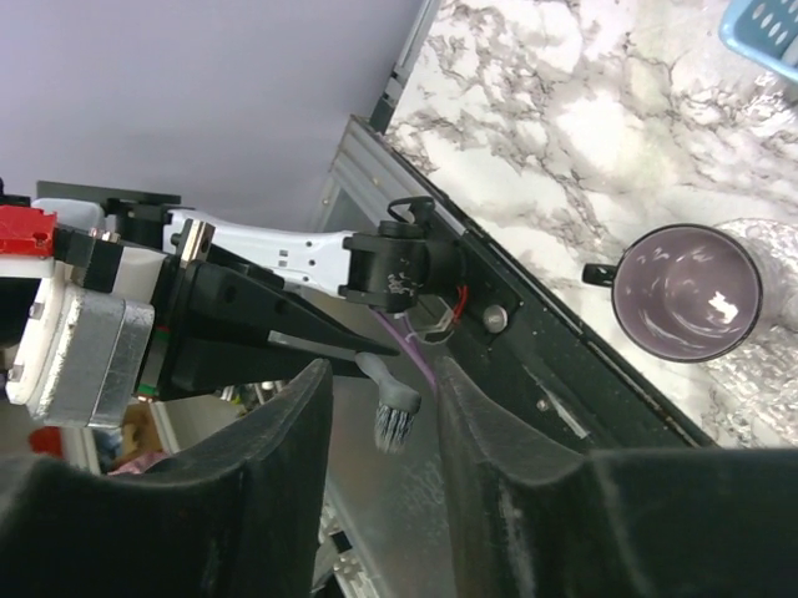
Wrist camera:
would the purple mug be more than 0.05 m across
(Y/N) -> Y
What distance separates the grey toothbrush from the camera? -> About 0.213 m
